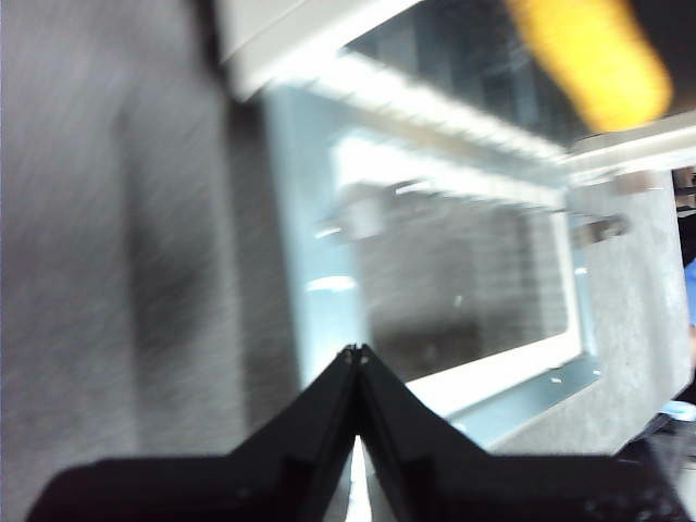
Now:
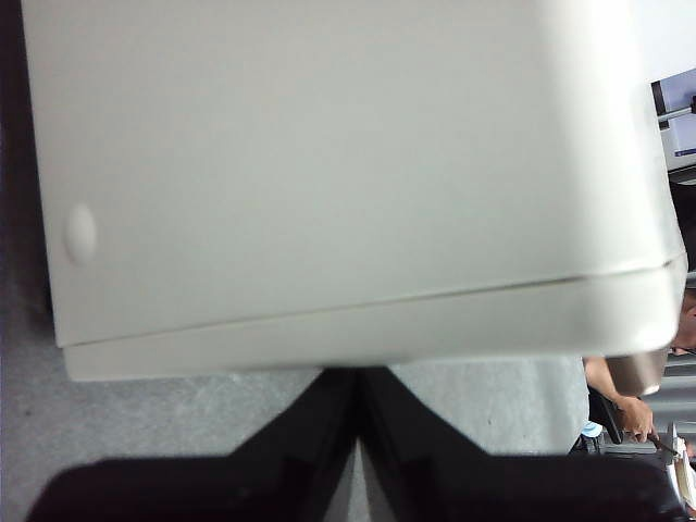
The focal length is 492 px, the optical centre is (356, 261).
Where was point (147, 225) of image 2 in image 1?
out of view
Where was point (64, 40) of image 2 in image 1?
out of view
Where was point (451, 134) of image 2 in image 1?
out of view
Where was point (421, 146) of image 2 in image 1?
out of view
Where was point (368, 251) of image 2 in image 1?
out of view
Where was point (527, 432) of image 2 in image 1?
[632, 361]
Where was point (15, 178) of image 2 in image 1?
out of view
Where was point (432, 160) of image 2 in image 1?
out of view
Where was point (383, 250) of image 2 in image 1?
out of view
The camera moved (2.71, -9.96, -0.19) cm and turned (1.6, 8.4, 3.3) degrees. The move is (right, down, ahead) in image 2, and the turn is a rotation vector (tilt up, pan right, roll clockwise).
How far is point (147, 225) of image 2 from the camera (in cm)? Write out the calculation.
In image 1: out of view, so can't triangulate
Estimated depth ≈ 12.3 cm
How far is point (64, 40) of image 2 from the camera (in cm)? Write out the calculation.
In image 1: out of view, so can't triangulate
Estimated depth ≈ 13.4 cm
